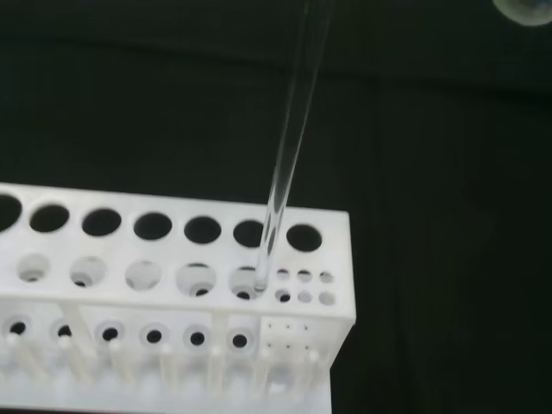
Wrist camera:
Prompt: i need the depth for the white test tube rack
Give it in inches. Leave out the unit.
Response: 10.8

